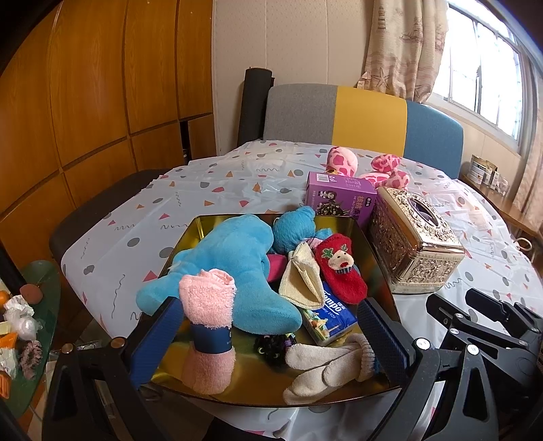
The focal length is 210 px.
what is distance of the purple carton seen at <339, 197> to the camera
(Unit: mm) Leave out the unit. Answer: 328
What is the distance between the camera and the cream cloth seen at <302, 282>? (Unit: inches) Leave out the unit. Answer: 8.2
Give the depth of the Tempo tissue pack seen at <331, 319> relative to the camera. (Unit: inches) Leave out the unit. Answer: 8.5
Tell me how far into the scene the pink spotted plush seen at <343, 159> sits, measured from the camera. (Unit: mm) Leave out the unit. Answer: 408
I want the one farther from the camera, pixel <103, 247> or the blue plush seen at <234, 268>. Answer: pixel <103, 247>
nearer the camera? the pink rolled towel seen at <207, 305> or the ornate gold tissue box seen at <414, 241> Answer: pink rolled towel
